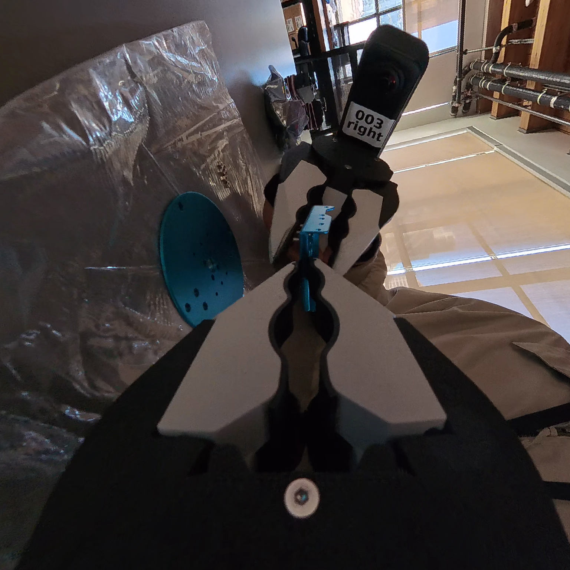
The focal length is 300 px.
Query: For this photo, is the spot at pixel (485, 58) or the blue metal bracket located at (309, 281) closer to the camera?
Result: blue metal bracket located at (309, 281)
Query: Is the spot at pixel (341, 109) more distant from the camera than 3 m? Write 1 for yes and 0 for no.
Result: 0
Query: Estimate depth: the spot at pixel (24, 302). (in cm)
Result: 8.5
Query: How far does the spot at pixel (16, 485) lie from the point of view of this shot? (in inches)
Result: 3.0
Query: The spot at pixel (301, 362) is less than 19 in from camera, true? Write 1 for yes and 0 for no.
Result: 1
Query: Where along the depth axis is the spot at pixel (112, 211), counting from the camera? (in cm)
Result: 11.6
